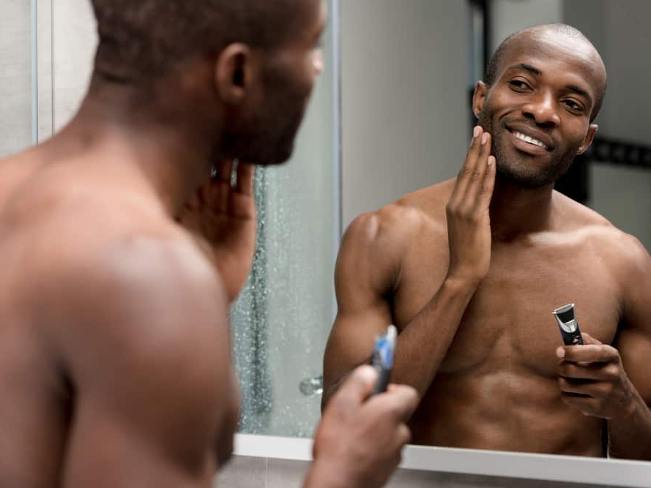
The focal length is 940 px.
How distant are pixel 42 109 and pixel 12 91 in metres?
0.09

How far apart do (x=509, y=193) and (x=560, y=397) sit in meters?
0.31

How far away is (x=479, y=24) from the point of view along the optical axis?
144 cm

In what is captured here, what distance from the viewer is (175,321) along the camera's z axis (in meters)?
0.54

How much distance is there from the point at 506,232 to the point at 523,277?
0.07 metres

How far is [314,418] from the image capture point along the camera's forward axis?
1607mm

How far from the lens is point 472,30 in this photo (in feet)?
4.73

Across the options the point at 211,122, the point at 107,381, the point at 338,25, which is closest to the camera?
the point at 107,381

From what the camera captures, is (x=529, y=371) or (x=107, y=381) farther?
(x=529, y=371)

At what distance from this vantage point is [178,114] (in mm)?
644

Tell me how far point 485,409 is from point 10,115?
1.16 m

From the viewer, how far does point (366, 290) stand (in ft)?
4.69

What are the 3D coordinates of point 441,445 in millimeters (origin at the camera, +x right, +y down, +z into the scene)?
(175, 306, 1417)

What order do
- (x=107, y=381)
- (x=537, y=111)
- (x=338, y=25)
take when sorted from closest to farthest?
(x=107, y=381)
(x=537, y=111)
(x=338, y=25)

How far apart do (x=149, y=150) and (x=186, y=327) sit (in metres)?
0.16

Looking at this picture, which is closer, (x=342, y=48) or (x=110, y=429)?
(x=110, y=429)

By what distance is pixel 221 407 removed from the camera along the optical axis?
57 centimetres

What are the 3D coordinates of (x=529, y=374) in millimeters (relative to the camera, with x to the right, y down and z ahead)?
(301, 193, 1381)

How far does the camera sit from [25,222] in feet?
1.90

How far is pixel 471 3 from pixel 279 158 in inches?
32.3

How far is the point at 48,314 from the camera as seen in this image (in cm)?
55

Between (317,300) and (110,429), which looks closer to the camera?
(110,429)

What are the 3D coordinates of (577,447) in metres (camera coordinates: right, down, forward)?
(0.37, 0.30, 1.37)
